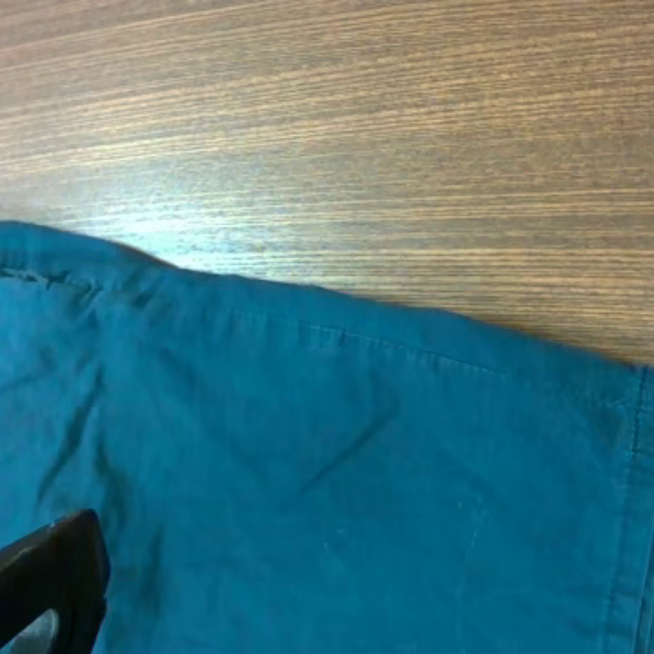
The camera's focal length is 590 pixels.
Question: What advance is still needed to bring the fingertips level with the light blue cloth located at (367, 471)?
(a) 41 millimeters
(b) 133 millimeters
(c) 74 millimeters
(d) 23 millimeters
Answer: b

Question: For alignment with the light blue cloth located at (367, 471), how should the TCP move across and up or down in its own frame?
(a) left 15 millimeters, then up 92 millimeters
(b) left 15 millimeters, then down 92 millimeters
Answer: b

